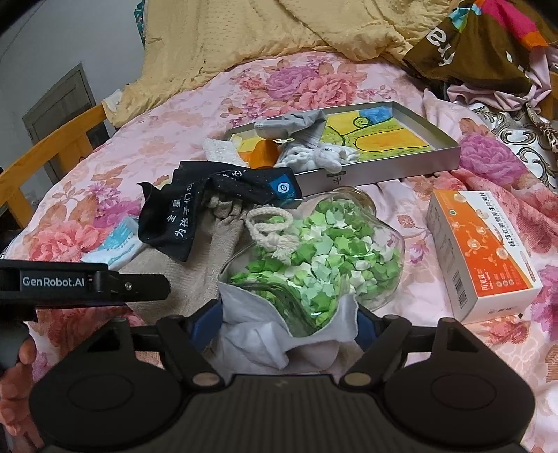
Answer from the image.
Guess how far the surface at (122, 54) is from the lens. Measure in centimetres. approximately 88.9 cm
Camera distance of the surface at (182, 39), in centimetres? approximately 69.9 cm
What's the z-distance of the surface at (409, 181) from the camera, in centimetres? approximately 28.7 cm
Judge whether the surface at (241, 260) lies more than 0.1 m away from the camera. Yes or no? yes
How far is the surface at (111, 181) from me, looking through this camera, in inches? approximately 12.9 in
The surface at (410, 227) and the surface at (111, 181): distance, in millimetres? approximately 409 mm
